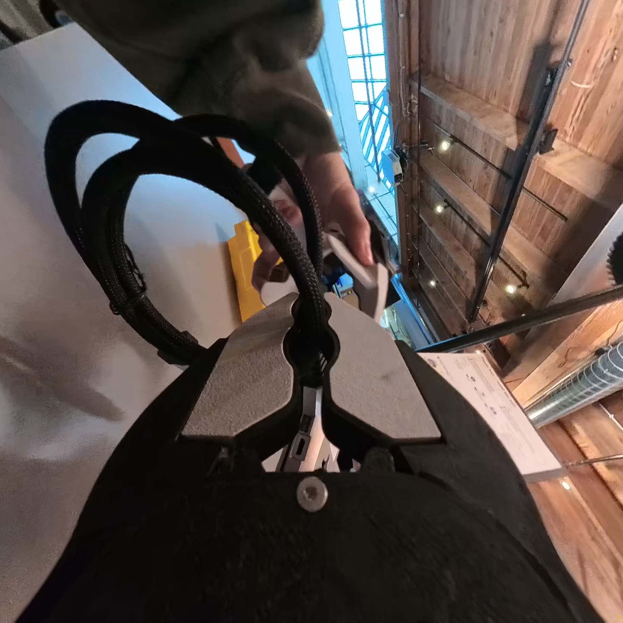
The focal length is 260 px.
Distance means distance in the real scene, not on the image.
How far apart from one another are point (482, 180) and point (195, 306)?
5037mm

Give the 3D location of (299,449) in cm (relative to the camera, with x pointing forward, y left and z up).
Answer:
(18.5, 0.8, -9.8)

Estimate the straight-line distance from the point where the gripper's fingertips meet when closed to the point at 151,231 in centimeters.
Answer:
23.3

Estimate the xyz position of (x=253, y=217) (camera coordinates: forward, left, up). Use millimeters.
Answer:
(84, 19, 30)

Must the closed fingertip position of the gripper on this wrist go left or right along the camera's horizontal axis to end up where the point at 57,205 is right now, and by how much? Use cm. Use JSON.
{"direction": "left", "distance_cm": 10.1}

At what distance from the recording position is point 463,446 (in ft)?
0.203

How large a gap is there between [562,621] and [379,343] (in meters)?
0.066

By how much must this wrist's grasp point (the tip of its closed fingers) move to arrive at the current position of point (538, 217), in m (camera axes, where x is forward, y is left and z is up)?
(3.109, -2.821, 1.161)

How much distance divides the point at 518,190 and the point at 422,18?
3295mm

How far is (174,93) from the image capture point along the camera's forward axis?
19.9 centimetres

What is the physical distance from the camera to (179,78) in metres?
0.190

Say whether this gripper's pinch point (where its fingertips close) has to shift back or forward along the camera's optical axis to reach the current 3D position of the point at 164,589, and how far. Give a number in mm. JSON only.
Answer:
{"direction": "back", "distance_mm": 105}

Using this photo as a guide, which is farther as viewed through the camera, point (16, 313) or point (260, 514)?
point (16, 313)

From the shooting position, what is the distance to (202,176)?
8.1cm

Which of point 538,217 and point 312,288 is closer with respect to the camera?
point 312,288

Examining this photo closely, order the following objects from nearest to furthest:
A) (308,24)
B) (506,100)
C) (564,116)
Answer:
(308,24) → (564,116) → (506,100)

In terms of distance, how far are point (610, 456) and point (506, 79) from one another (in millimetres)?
4385

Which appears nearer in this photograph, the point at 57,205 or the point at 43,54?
the point at 57,205

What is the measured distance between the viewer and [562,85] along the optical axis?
2.417m

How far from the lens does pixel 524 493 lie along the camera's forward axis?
54 millimetres

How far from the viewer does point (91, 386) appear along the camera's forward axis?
0.540ft

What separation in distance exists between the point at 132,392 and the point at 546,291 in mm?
4611

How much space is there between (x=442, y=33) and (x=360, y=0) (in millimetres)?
1959

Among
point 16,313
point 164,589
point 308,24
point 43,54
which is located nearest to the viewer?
point 164,589

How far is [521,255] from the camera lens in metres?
3.448

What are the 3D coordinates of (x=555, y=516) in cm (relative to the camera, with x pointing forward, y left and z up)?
(479.7, -448.7, -375.5)

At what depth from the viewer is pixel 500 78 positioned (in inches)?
120.20
